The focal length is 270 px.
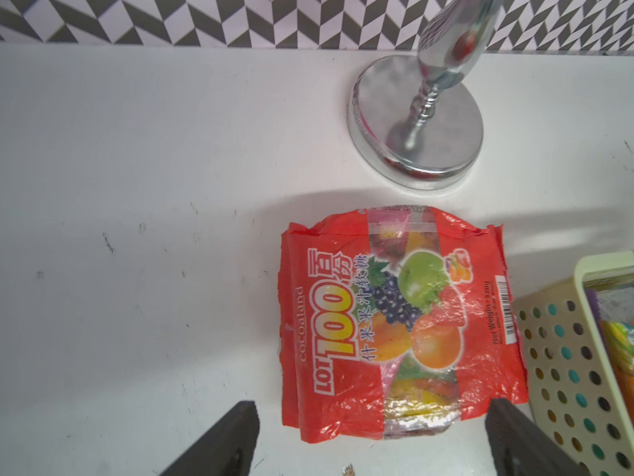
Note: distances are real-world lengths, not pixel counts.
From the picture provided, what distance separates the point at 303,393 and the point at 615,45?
660mm

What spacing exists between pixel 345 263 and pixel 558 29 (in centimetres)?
46.6

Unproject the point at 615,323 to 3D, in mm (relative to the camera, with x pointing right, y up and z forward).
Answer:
(213, -56, 158)

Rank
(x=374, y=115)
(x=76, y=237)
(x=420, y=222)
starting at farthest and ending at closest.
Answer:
(x=374, y=115), (x=76, y=237), (x=420, y=222)

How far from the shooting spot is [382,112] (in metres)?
0.27

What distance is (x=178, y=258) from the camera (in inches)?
9.00

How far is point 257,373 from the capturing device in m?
0.20

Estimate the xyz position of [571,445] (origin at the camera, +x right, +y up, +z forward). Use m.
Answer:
(0.183, -0.140, 0.161)

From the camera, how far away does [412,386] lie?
0.15 m

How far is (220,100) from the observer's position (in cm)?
28.8

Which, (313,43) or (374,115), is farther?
(313,43)

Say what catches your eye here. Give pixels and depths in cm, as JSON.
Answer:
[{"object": "red bag", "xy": [393, 321], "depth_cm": 16.6}]

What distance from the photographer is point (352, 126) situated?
0.28 metres

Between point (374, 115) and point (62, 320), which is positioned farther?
point (374, 115)

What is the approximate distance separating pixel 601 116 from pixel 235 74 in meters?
0.50

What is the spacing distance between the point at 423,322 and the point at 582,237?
0.856 feet

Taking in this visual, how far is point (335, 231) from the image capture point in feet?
0.60

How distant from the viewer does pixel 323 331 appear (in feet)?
0.53
